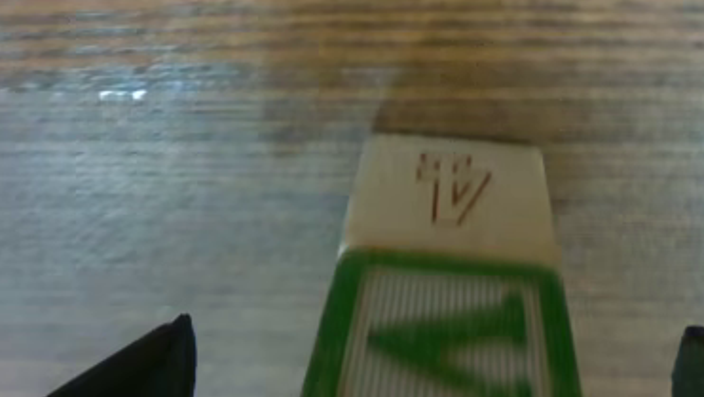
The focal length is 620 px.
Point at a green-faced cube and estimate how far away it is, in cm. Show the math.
Position in the image: (443, 378)
Edges: (312, 360), (576, 363)
Span in pixels = √((576 − 312)² + (363 − 360)²) = 264 px
Physical span ≈ 2.9 cm
Distance from the camera = focal length × physical span / span in pixels = 620 × 2.9 / 264 = 6.8 cm
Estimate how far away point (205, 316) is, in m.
0.14
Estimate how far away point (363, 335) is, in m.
0.07
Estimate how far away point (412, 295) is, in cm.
7.5
